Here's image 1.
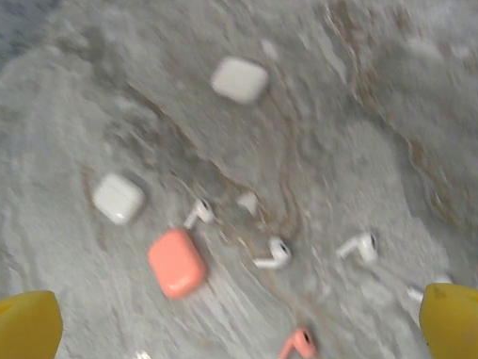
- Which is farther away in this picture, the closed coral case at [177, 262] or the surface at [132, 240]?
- the surface at [132, 240]
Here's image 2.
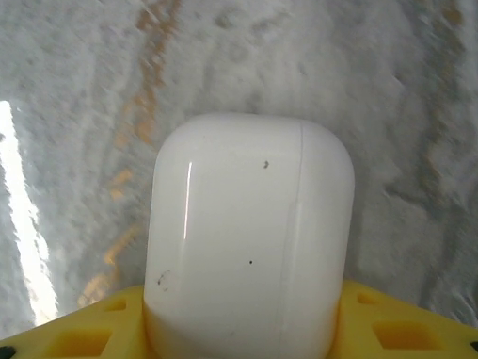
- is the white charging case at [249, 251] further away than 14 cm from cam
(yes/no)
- no
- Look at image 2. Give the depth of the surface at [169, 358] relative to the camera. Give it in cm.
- 8.3 cm
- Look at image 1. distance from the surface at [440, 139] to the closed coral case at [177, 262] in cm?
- 24.8 cm
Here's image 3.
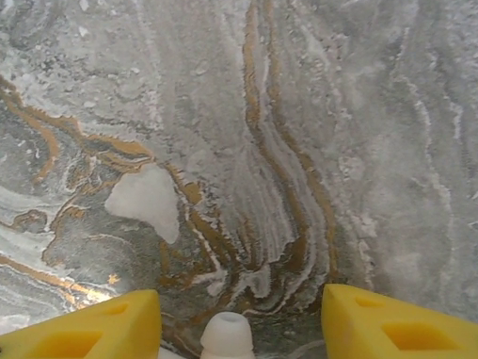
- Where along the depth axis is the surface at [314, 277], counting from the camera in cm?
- 9.7 cm
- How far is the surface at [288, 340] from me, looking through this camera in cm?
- 9.9 cm
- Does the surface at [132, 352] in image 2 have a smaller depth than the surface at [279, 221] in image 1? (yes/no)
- yes
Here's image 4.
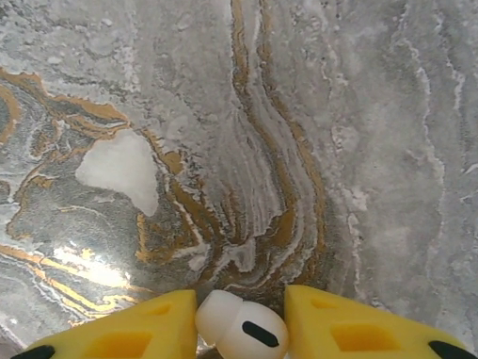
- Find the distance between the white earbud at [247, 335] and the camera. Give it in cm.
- 8.4 cm
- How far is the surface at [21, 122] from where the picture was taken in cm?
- 8.6 cm
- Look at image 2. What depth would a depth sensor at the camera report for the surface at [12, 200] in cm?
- 9.3 cm
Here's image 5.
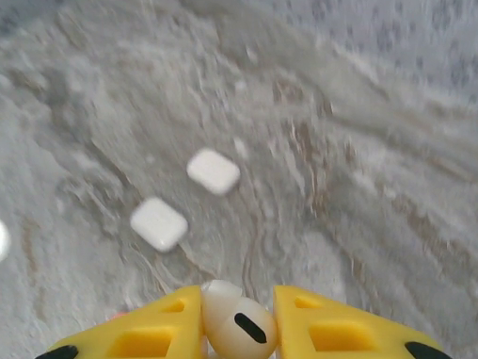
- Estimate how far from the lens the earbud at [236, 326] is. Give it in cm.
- 8.4 cm
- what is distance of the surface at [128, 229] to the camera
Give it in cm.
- 40.8 cm
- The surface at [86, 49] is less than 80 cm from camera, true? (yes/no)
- yes
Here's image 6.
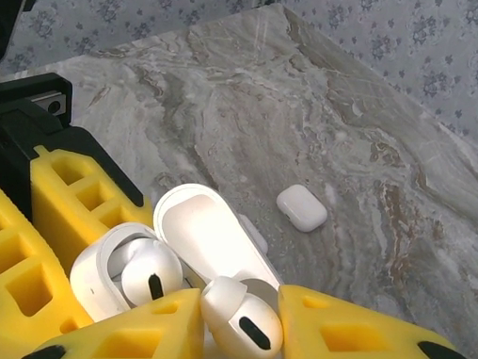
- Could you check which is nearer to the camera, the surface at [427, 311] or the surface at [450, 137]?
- the surface at [427, 311]
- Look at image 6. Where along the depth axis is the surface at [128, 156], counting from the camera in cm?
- 48.7 cm
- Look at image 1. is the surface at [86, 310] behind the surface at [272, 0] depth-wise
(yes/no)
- no
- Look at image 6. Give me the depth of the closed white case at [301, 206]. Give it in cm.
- 44.0 cm
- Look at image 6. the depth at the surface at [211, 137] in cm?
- 52.1 cm
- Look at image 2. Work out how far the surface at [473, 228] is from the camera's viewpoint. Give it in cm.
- 10.3 cm
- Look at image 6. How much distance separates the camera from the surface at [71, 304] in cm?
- 9.9 cm
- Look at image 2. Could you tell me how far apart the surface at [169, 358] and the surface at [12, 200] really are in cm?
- 5.6 cm
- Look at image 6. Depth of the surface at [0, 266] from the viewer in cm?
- 9.9 cm
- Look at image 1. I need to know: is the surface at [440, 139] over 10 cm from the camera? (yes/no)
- yes
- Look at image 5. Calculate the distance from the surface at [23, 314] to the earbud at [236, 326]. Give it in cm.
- 36.0 cm
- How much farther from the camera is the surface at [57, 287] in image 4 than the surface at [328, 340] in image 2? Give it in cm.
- 2.0 cm
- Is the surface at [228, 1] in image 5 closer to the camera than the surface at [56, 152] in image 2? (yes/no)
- no
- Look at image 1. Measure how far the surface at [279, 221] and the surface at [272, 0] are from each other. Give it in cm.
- 27.3 cm
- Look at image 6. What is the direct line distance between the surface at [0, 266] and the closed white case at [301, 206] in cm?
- 36.8 cm
